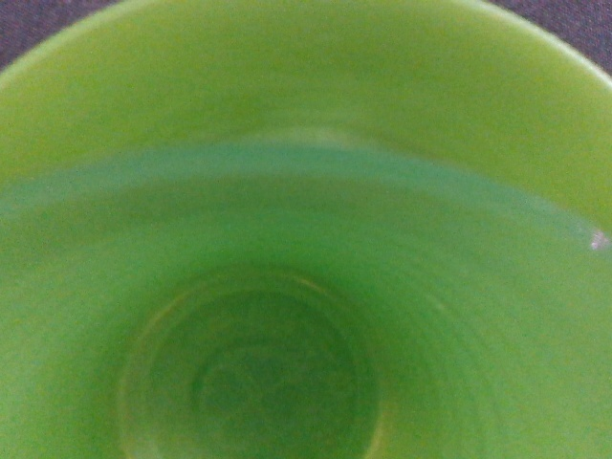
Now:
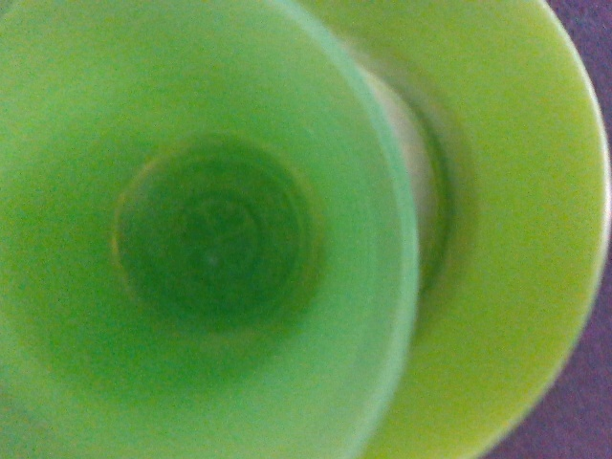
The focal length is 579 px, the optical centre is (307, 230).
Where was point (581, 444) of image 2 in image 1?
out of view
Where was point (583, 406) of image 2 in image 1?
out of view
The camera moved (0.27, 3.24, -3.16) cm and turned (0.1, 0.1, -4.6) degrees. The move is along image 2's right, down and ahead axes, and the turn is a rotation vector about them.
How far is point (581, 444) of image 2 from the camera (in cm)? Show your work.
Match in image 1: out of view, so can't triangulate
Depth by eye ≈ 15.3 cm
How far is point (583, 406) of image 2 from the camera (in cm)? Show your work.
Match in image 1: out of view, so can't triangulate
Depth by eye ≈ 15.2 cm
